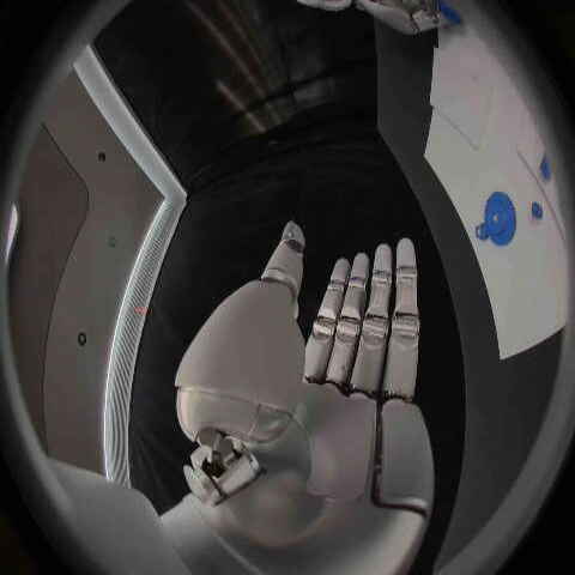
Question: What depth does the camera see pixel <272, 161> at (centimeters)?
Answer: It's about 110.6 cm away.

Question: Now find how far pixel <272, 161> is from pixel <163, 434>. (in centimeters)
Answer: Approximately 166.9 cm.

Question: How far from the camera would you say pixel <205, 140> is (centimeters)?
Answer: The depth is 106.2 cm.

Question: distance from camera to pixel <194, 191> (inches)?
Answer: 57.7 in or so.

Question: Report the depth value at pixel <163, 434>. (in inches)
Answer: 25.2 in from the camera.

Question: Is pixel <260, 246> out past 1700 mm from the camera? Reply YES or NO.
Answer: NO

